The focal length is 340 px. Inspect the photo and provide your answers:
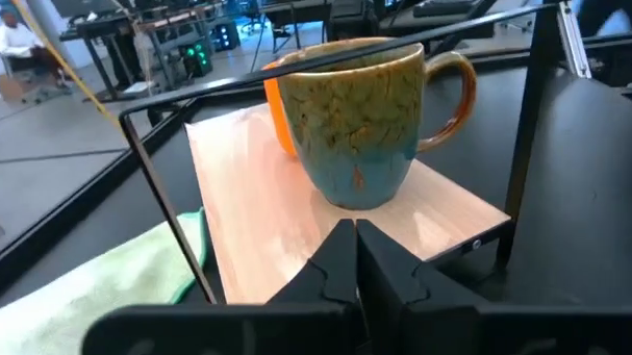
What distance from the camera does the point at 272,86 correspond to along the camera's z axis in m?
0.330

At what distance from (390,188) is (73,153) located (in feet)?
11.457

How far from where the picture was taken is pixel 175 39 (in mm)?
4152

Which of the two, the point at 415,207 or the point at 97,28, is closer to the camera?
the point at 415,207

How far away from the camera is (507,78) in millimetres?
611

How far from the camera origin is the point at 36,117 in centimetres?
426.8

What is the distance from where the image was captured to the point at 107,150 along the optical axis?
291.1 centimetres

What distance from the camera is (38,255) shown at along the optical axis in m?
0.375

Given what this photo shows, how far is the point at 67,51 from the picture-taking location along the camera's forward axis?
4158mm

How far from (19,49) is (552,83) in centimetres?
540.1

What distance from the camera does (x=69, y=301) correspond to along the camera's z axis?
0.267 meters

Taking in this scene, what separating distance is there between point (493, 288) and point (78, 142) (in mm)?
3824

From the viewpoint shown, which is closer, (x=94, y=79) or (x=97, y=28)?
(x=97, y=28)

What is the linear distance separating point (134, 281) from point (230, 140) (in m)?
0.212

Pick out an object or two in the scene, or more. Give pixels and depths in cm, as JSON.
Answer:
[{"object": "mug", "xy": [352, 111], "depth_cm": 20.8}]

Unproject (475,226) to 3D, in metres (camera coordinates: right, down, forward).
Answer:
(0.113, 0.035, 0.235)

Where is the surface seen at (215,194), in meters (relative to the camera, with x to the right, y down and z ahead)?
(-0.101, 0.017, 0.341)
